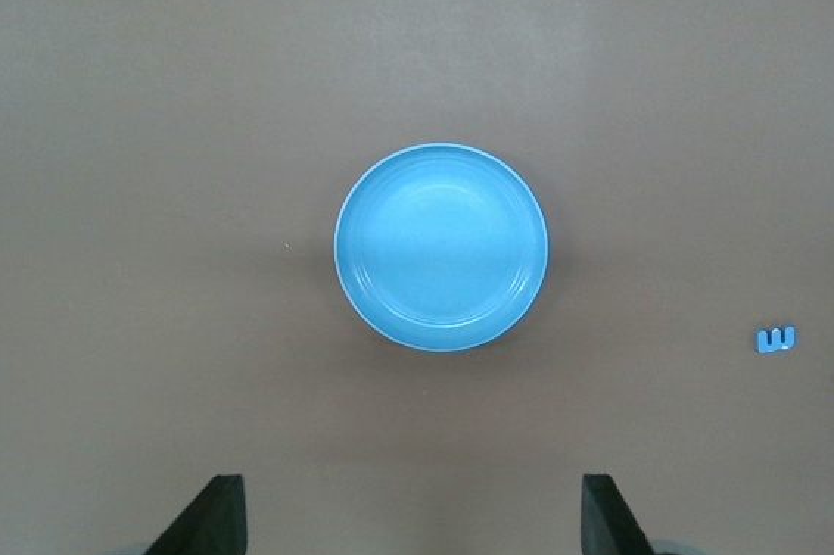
1. Would the blue plate go between two walls 30 cm apart?
Yes.
2. Estimate the camera's range to the blue plate. Measure in centimetres.
~54.6 cm.
